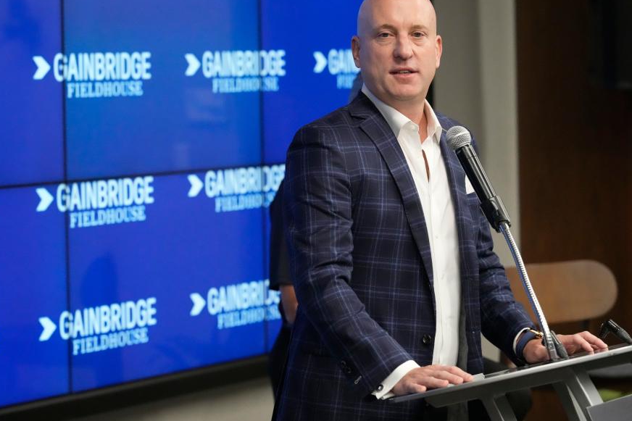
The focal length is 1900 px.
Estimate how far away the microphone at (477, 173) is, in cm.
334.2
